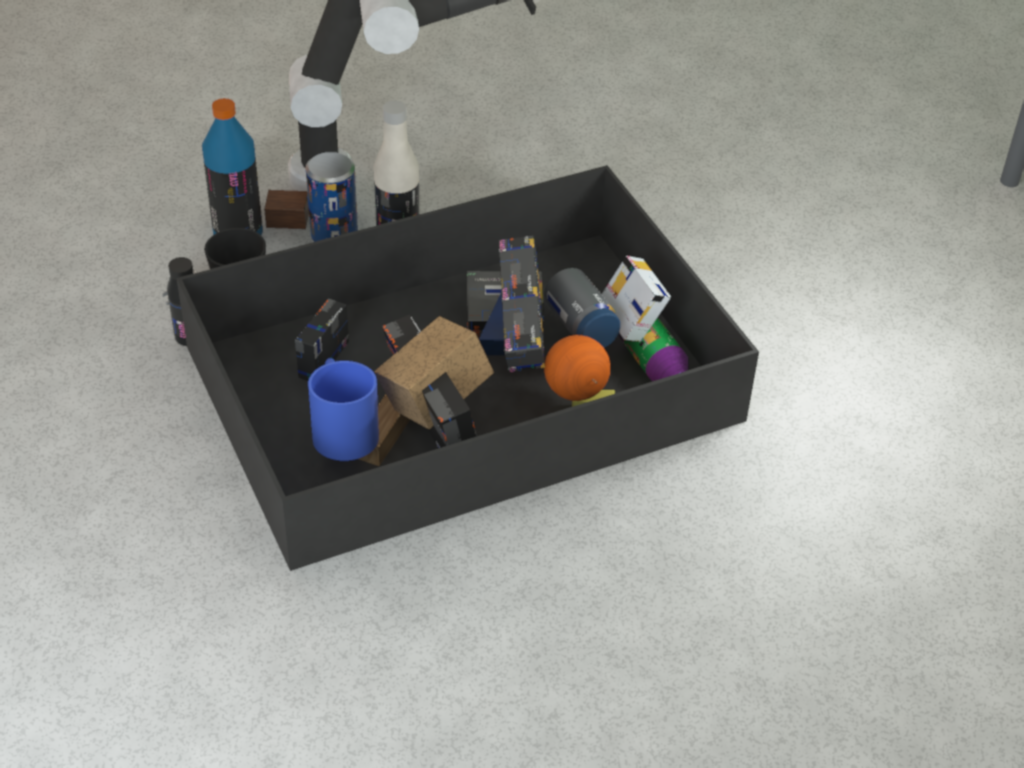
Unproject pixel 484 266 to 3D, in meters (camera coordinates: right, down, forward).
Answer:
(-0.038, -0.161, 2.232)

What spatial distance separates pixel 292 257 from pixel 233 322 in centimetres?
11.8

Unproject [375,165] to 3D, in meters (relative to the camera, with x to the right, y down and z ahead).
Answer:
(-0.180, -0.289, 2.159)

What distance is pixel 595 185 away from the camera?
7.286 feet

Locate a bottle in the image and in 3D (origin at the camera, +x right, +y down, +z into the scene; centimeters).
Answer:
[231,172], at (-37.2, -28.0, 216.6)

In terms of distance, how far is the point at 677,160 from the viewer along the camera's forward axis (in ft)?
7.950

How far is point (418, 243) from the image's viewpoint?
7.059ft

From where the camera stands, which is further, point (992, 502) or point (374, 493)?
point (992, 502)

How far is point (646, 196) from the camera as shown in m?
2.359

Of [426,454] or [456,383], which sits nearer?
[426,454]

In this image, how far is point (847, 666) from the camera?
177.8 cm

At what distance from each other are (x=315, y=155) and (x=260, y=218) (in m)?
0.125

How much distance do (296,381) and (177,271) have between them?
201 millimetres

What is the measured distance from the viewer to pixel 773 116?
2.510 metres

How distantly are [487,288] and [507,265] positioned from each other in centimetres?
9.0

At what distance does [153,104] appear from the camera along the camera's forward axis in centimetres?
248.9

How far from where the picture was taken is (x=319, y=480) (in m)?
1.947
